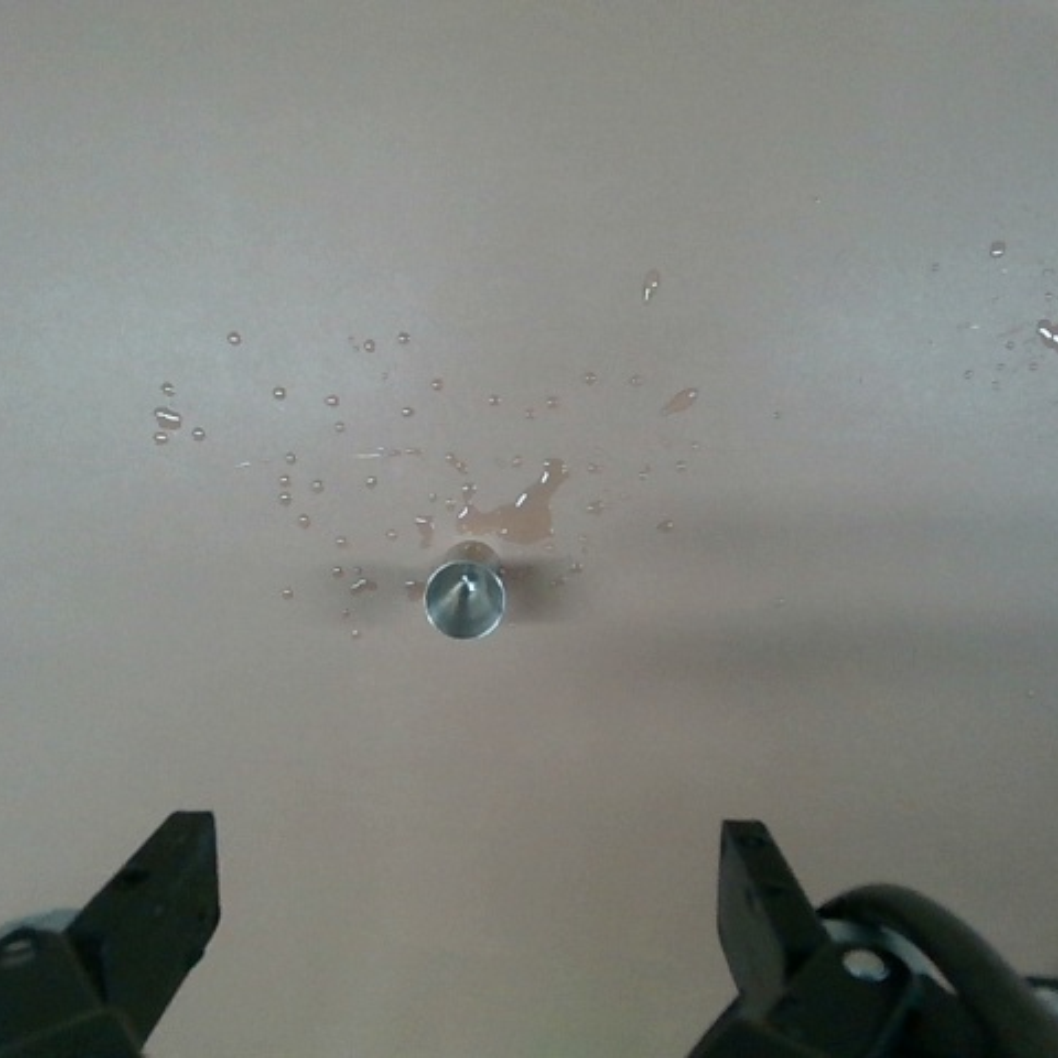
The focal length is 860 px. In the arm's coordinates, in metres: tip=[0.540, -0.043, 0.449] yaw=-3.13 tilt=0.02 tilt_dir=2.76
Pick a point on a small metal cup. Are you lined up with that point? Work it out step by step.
Small metal cup: pixel (463, 600)
Spot straight below the gripper: (496, 587)
Error right in the image ≈ -0.019 m
Error up in the image ≈ -0.008 m
Image right, in the arm's axes = (cos(yaw), sin(yaw)) = (cos(-3.13), sin(-3.13)) = (-1.000, -0.012)
Image up, in the arm's axes = (-sin(yaw), cos(yaw)) = (0.012, -1.000)
Move = error right · image right + error up · image up = -0.019 · (-1.000, -0.012) + (-0.008) · (0.012, -1.000) = (0.019, 0.008) m
Target = tip + move = (0.540, -0.043) + (0.019, 0.008) = (0.559, -0.035) m
Length of the move = √(0.019² + 0.008²) = 0.021 m
Lined up (within 0.02 m)? 0.021 ≥ 0.02, so no
